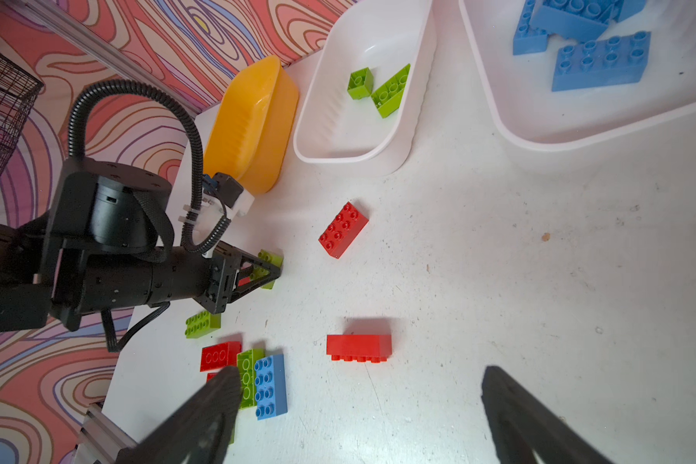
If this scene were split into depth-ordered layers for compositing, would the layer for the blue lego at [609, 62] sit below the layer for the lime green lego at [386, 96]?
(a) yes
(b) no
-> (b) no
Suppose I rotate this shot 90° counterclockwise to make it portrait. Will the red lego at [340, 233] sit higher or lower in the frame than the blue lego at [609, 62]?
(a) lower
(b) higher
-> (a) lower
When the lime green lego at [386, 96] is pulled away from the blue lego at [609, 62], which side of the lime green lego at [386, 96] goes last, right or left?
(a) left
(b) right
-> (b) right
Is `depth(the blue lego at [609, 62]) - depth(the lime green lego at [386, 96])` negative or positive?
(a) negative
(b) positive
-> (a) negative
